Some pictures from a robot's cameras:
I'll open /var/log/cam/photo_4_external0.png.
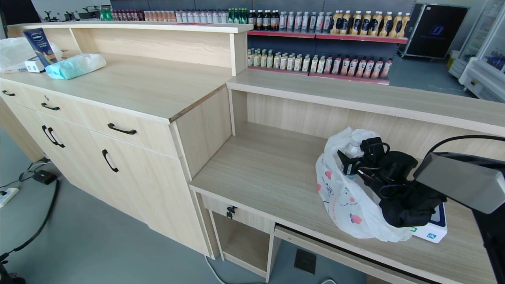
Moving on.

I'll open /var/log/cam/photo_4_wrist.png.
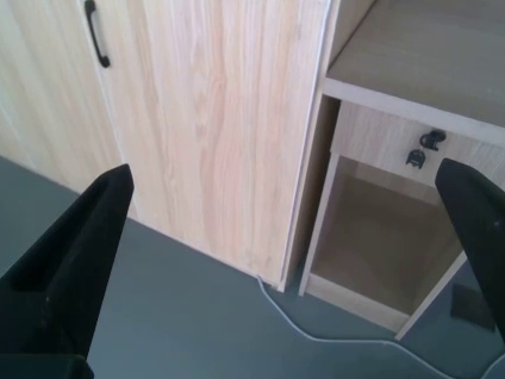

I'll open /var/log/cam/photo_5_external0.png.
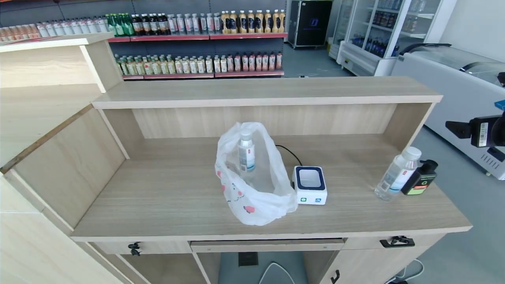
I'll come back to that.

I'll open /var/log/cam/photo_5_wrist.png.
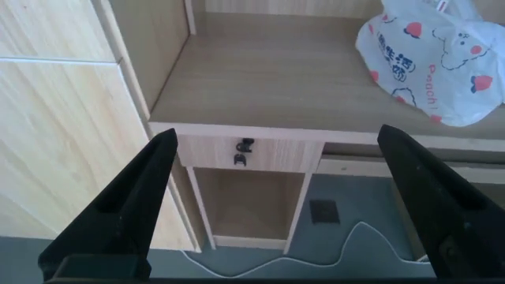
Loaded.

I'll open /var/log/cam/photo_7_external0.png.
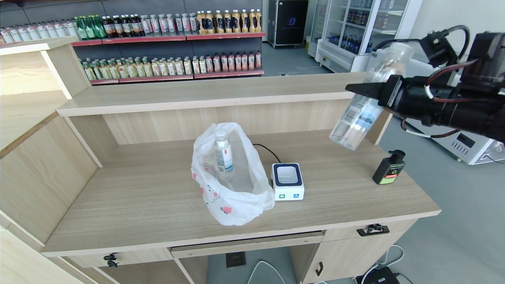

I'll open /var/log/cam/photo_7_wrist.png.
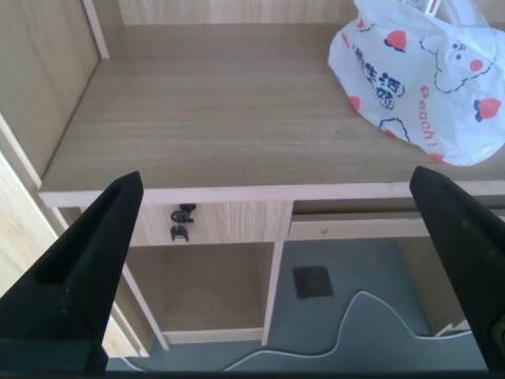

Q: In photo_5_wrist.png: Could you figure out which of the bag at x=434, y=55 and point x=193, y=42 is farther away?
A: point x=193, y=42
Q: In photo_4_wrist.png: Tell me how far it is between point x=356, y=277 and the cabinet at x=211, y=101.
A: about 599 millimeters
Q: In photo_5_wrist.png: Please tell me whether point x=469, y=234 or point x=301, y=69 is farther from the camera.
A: point x=301, y=69
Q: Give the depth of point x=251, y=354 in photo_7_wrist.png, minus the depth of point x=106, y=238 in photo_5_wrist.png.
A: 868 millimeters
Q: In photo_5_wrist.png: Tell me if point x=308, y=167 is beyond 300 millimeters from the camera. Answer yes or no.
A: yes
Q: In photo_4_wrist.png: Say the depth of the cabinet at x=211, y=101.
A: about 700 millimeters
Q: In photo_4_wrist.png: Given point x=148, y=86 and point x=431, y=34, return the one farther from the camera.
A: point x=148, y=86
